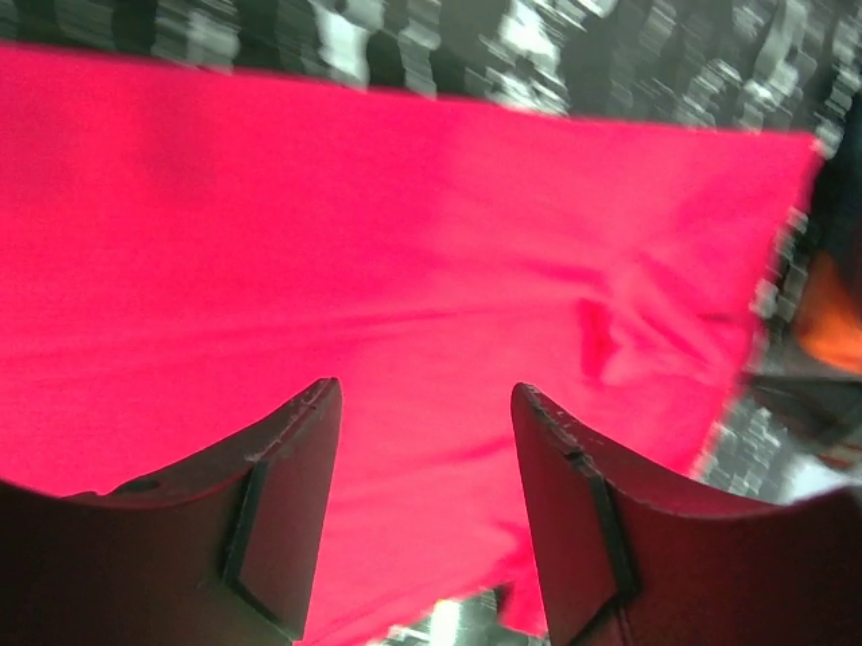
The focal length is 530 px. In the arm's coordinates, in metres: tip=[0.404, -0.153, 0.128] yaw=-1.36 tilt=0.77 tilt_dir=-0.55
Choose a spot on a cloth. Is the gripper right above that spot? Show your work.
Cloth: pixel (222, 241)
Going straight down, the gripper lands at: (290, 301)
Error right in the picture ~ -0.026 m
Error up in the picture ~ 0.029 m
Picture right, in the arm's axes = (cos(yaw), sin(yaw)) = (cos(-1.36), sin(-1.36)) = (0.209, -0.978)
Picture up, in the arm's axes = (-sin(yaw), cos(yaw)) = (0.978, 0.209)
Move = error right * picture right + error up * picture up = -0.026 * (0.209, -0.978) + 0.029 * (0.978, 0.209) = (0.023, 0.031) m
New position = tip + move = (0.404, -0.153) + (0.023, 0.031) = (0.427, -0.122) m
Distance to move = sqrt(0.023**2 + 0.031**2) = 0.039 m
Lined up (within 0.02 m)? 0.039 >= 0.02, so no
